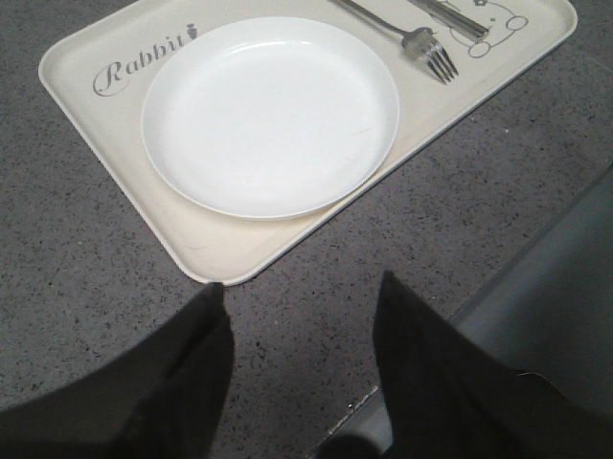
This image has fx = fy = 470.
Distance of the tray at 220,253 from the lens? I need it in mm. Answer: 304 millimeters
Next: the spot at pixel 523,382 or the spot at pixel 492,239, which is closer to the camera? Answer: the spot at pixel 523,382
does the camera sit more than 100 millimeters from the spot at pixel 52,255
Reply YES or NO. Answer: YES
